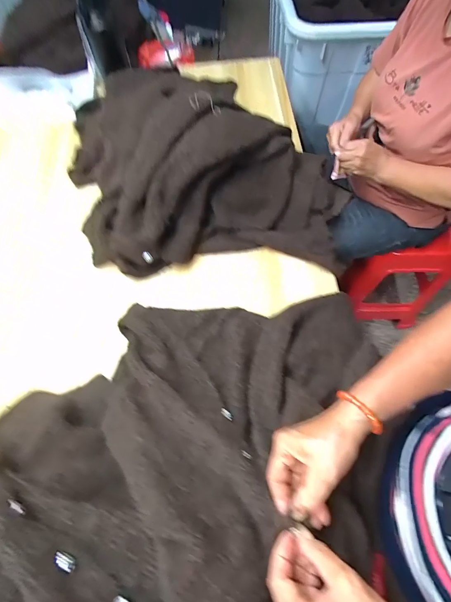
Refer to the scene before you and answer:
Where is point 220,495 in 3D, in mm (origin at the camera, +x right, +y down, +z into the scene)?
(-6, 229, 359)

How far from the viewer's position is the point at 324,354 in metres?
0.53

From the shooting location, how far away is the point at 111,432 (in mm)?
409

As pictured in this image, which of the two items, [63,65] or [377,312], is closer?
[63,65]

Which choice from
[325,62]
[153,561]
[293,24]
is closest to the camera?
[153,561]

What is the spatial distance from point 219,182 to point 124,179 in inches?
7.29

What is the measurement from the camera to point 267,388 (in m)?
0.47

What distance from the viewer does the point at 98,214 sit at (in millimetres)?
605

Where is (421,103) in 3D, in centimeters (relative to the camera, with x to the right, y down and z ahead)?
(38.1, -38.4, 59.0)

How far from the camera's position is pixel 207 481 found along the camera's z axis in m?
0.37

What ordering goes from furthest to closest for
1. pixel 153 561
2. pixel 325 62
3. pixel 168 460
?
pixel 325 62
pixel 168 460
pixel 153 561

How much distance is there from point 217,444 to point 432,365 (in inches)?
10.54

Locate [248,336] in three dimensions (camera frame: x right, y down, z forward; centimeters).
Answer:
(4.0, 6.3, 54.5)

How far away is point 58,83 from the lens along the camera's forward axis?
0.84 meters

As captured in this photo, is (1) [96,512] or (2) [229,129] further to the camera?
(2) [229,129]

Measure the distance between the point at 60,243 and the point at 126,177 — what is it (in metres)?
0.46

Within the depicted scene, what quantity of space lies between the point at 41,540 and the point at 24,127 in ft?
3.10

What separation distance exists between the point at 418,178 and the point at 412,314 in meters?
0.71

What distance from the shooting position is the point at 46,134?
2.698 feet

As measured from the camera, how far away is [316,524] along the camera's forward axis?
0.32 metres

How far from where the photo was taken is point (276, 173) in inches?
25.00

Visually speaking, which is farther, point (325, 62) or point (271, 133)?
point (325, 62)

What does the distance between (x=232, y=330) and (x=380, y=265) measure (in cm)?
63.3
